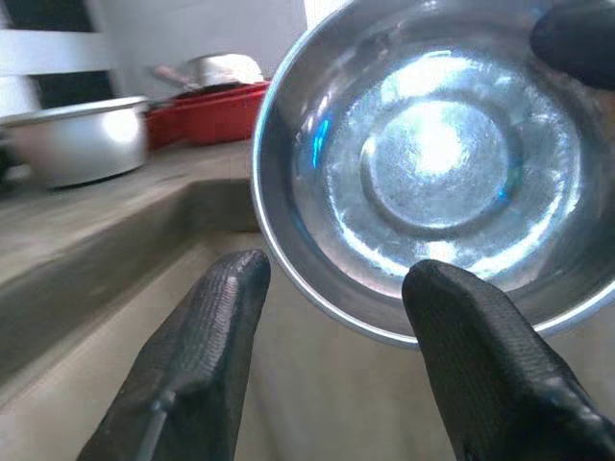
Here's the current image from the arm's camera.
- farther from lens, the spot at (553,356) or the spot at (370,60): the spot at (370,60)
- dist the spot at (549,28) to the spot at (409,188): 3 in
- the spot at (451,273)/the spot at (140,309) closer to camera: the spot at (451,273)
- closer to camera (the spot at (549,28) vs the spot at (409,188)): the spot at (549,28)
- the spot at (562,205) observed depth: 6 in
